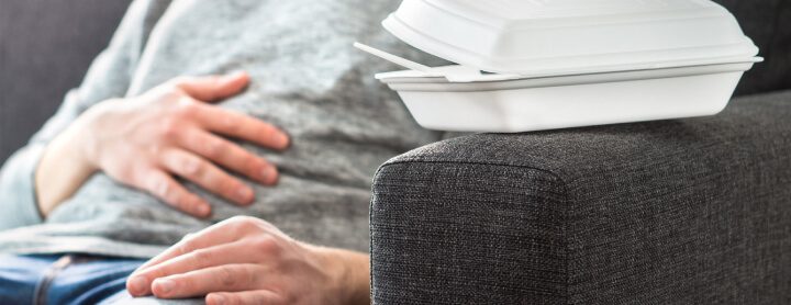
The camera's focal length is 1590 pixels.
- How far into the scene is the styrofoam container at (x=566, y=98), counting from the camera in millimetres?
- approximately 991 millimeters
